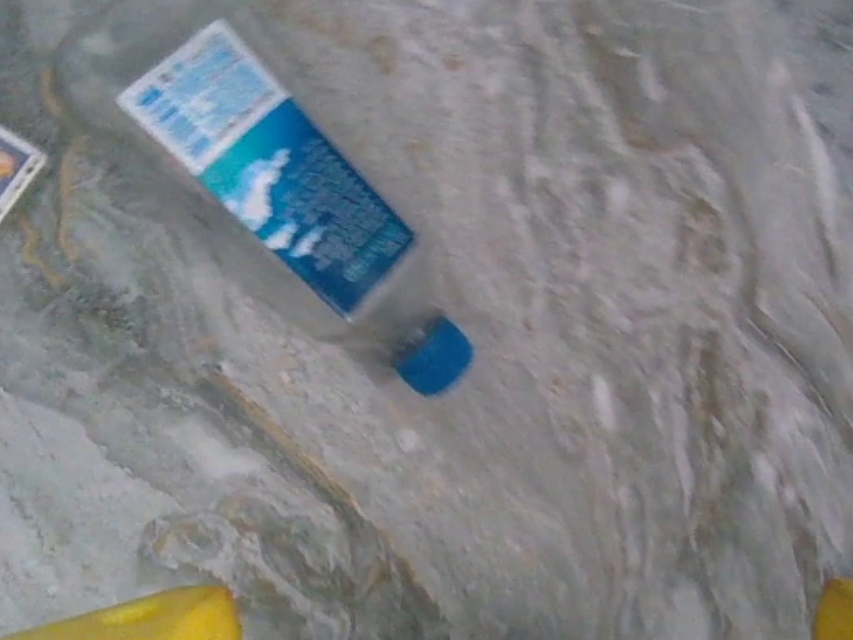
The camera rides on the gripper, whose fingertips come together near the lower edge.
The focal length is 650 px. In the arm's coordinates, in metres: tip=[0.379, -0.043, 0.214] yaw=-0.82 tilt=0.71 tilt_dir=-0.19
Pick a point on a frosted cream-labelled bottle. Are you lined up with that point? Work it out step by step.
Frosted cream-labelled bottle: at (177, 75)
Where the gripper would land if lowered vertically: (240, 441)
Offset right in the picture ≈ -0.026 m
Offset up in the picture ≈ 0.117 m
Picture right, in the arm's axes = (cos(yaw), sin(yaw)) = (cos(-0.82), sin(-0.82)) = (0.682, -0.731)
Picture up, in the arm's axes = (-sin(yaw), cos(yaw)) = (0.731, 0.682)
Move = offset right × picture right + offset up × picture up = -0.026 × (0.682, -0.731) + 0.117 × (0.731, 0.682) = (0.068, 0.099) m
Target = tip + move = (0.379, -0.043) + (0.068, 0.099) = (0.447, 0.056) m
Length of the move = √(0.068² + 0.099²) = 0.120 m
Lined up (within 0.02 m)? 0.120 ≥ 0.02, so no
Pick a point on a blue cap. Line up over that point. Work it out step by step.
Blue cap: at (430, 366)
Where the gripper would land if lowered vertically: (240, 441)
Offset right in the picture ≈ 0.062 m
Offset up in the picture ≈ 0.030 m
Picture right, in the arm's axes = (cos(yaw), sin(yaw)) = (cos(-0.82), sin(-0.82)) = (0.682, -0.731)
Picture up, in the arm's axes = (-sin(yaw), cos(yaw)) = (0.731, 0.682)
Move = offset right × picture right + offset up × picture up = 0.062 × (0.682, -0.731) + 0.030 × (0.731, 0.682) = (0.064, -0.025) m
Target = tip + move = (0.379, -0.043) + (0.064, -0.025) = (0.443, -0.068) m
Length of the move = √(0.064² + (-0.025)²) = 0.069 m
Lined up already (within 0.02 m)? 0.069 ≥ 0.02, so no
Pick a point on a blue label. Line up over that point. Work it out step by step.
Blue label: at (210, 101)
Where the gripper would land if lowered vertically: (240, 441)
Offset right in the picture ≈ -0.017 m
Offset up in the picture ≈ 0.112 m
Picture right, in the arm's axes = (cos(yaw), sin(yaw)) = (cos(-0.82), sin(-0.82)) = (0.682, -0.731)
Picture up, in the arm's axes = (-sin(yaw), cos(yaw)) = (0.731, 0.682)
Move = offset right × picture right + offset up × picture up = -0.017 × (0.682, -0.731) + 0.112 × (0.731, 0.682) = (0.070, 0.089) m
Target = tip + move = (0.379, -0.043) + (0.070, 0.089) = (0.449, 0.046) m
Length of the move = √(0.070² + 0.089²) = 0.113 m
Lined up already (within 0.02 m)? 0.113 ≥ 0.02, so no
